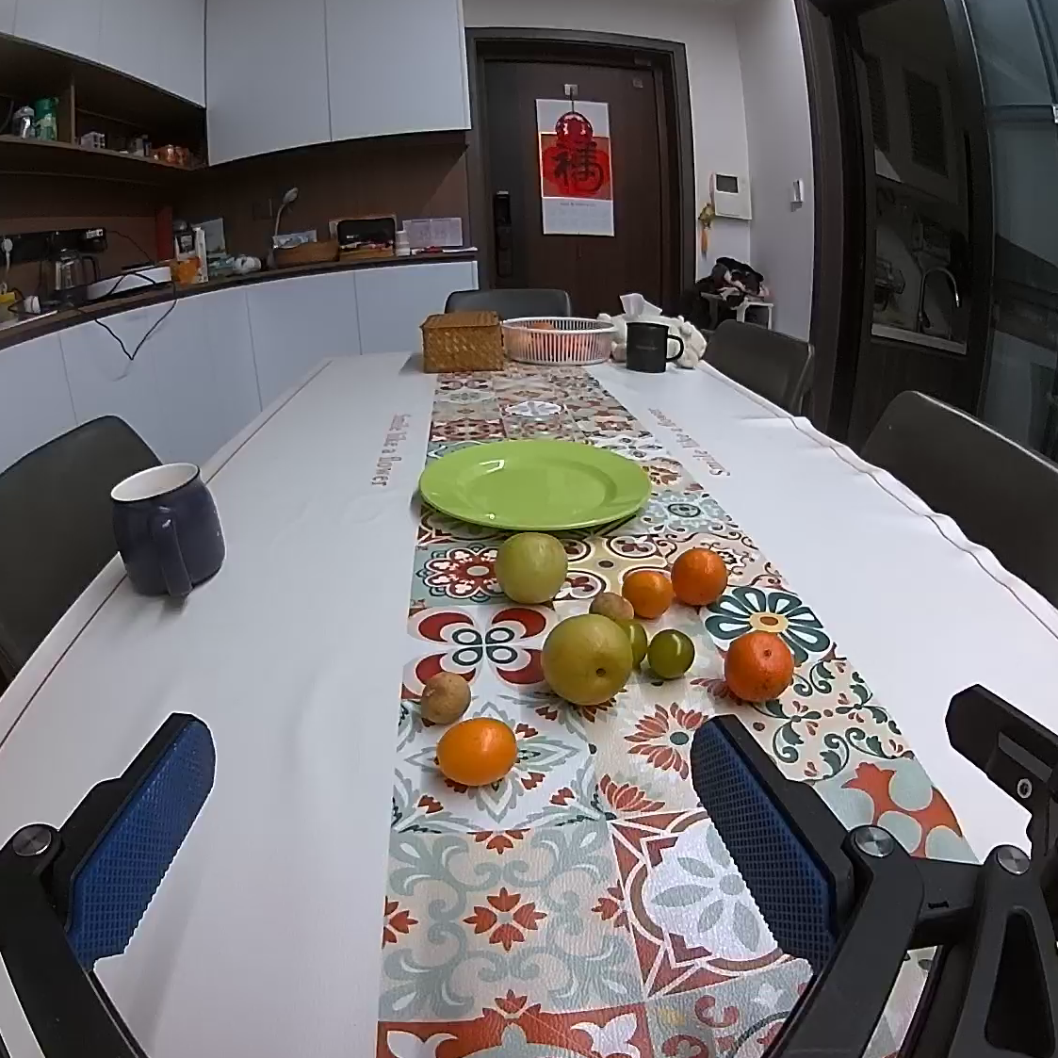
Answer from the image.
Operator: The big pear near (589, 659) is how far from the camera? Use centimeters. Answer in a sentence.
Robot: Seen from the camera, the big pear near (589, 659) lies at a depth of 28.5 centimeters.
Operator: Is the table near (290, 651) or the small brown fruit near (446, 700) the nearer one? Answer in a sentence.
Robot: Of the small brown fruit near (446, 700) and the table near (290, 651), the one nearer the lens is the small brown fruit.
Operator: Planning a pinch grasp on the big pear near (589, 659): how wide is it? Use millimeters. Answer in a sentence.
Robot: To grasp the big pear near (589, 659), the gripper must open about 49 millimeters.
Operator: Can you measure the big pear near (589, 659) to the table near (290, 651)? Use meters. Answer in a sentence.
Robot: The distance from the big pear near (589, 659) to the table near (290, 651) is 0.191 meters.
